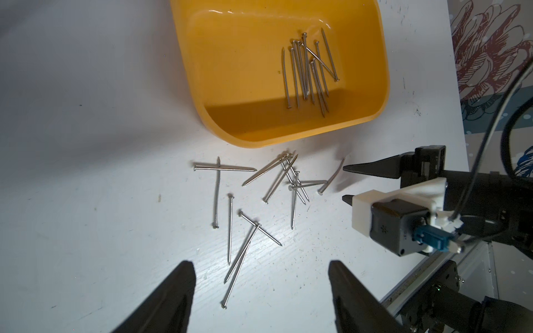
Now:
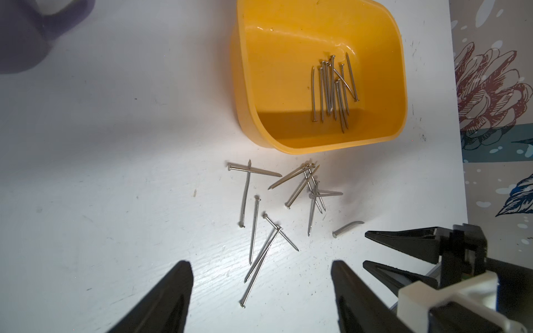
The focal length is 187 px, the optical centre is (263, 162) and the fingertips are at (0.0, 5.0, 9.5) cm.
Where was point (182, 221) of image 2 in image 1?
[148, 228]
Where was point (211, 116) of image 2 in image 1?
[169, 115]
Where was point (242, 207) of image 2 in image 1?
[215, 207]
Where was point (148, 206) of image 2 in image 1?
[108, 216]
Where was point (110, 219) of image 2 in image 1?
[67, 234]
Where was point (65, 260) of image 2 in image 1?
[23, 280]
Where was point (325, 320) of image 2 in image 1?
[317, 311]
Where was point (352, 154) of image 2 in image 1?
[335, 138]
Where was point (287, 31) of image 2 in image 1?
[248, 11]
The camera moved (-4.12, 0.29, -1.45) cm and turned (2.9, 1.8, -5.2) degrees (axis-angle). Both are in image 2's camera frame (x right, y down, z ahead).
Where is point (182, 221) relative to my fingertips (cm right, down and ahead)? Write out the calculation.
Same point in image 1: (148, 228)
Lens distortion: small
With the camera's turn undone = (148, 228) rotated by (-2.9, -1.8, 5.2) degrees = (131, 229)
Parallax in x = 131 − 182 = -51 px
Pixels from centre = 131 − 263 = -132 px
Depth = (focal length × move right − pixels from centre × move ahead) / parallax = (187 × (-4.12) − (-132) × (-1.45)) / (-51) = (-770.44 − 191.4) / (-51) = -961.84 / (-51) = 18.9 cm
Right of the camera ≈ -8.1 cm
Down from the camera ≈ 5.5 cm
From the fingertips = (right, down, depth) − fingertips = (-8.1, 5.5, 18.9) − (0.0, 5.0, 9.5) = (-8.1, 0.5, 9.4) cm
Would the fingertips close on that exact spot? no
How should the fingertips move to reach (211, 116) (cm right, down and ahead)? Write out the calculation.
Same point in image 1: (169, 115)
Lens distortion: small
With the camera's turn undone = (169, 115) rotated by (-2.9, -1.8, 5.2) degrees = (167, 116)
Parallax in x = 167 − 211 = -44 px
Pixels from centre = 167 − 263 = -96 px
Depth = (focal length × move right − pixels from centre × move ahead) / parallax = (187 × (-4.12) − (-96) × (-1.45)) / (-44) = (-770.44 − 139.2) / (-44) = -909.64 / (-44) = 20.7 cm
Right of the camera ≈ -5.7 cm
Down from the camera ≈ -4.8 cm
From the fingertips = (right, down, depth) − fingertips = (-5.7, -4.8, 20.7) − (0.0, 5.0, 9.5) = (-5.7, -9.8, 11.2) cm
Would the fingertips close on that exact spot? no
